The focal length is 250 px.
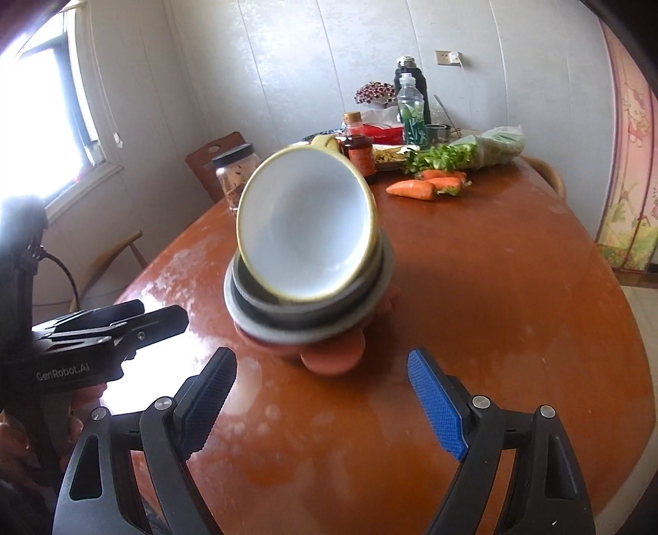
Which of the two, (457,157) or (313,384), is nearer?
(313,384)

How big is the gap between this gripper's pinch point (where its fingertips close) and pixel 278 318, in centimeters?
6.1

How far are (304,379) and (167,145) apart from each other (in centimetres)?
143.1

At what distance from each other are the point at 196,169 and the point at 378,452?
127.0 cm

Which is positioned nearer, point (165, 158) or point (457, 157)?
point (457, 157)

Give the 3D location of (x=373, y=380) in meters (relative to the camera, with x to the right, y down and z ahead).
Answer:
(0.040, 0.081, 0.194)

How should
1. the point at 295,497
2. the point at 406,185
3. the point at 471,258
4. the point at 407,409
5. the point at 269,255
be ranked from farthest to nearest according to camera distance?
the point at 406,185 → the point at 471,258 → the point at 269,255 → the point at 407,409 → the point at 295,497

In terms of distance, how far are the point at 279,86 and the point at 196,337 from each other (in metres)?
1.29

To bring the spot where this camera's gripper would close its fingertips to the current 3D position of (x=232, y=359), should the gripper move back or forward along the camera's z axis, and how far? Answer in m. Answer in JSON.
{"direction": "back", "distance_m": 0.019}

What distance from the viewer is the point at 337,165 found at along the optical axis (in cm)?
16.1

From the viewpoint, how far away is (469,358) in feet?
0.61

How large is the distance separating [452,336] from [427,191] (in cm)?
26.6

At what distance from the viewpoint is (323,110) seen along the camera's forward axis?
105.1 cm

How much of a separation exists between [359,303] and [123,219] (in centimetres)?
123.3

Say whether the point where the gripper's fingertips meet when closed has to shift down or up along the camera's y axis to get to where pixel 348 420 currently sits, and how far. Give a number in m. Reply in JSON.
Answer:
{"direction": "down", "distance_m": 0.070}

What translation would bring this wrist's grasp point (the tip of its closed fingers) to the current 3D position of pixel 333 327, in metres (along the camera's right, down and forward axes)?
(0.005, -0.005, 0.041)

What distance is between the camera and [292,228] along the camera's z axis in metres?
0.20

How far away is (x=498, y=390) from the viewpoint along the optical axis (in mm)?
155

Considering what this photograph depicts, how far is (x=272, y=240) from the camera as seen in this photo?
20.3 centimetres

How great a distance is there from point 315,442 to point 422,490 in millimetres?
88

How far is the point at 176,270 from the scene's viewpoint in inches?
16.24

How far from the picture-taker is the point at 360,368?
0.21 m

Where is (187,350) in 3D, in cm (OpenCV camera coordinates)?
(-16.0, 8.1, 26.0)

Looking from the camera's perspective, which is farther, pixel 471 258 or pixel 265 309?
pixel 471 258

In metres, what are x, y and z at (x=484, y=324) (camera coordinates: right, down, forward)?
(0.152, 0.041, 0.204)

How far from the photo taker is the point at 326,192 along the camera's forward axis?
0.597 feet

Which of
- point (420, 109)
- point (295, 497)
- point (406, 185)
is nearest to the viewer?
point (295, 497)
